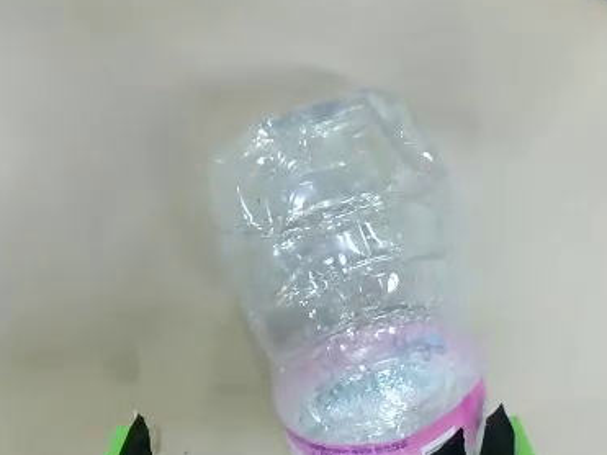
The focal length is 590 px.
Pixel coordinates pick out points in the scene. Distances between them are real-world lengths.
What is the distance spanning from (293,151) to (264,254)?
0.071 ft

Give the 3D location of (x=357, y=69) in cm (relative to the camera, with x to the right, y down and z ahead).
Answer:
(1.5, -4.4, 16.0)

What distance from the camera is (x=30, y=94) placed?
0.143 metres

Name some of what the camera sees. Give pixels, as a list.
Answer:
- small clear plastic bottle (349, 283)

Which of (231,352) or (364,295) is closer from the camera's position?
(364,295)

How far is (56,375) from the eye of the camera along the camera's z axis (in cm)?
15.7

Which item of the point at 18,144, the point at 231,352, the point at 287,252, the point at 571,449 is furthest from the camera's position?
the point at 571,449

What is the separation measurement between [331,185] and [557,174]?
98 mm

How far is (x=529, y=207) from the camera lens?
17.9 cm

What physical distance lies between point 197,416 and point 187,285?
1.61 inches

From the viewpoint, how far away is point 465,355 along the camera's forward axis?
0.132 meters

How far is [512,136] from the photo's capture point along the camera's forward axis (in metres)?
0.173

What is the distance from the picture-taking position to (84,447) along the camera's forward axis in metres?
0.163

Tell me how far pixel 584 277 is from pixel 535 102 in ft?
0.206

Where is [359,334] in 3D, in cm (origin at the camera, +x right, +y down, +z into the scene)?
(1.2, 2.2, 12.2)

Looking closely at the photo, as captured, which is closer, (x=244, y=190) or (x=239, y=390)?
(x=244, y=190)

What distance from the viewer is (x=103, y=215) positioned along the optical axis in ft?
0.501

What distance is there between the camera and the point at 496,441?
13.1cm
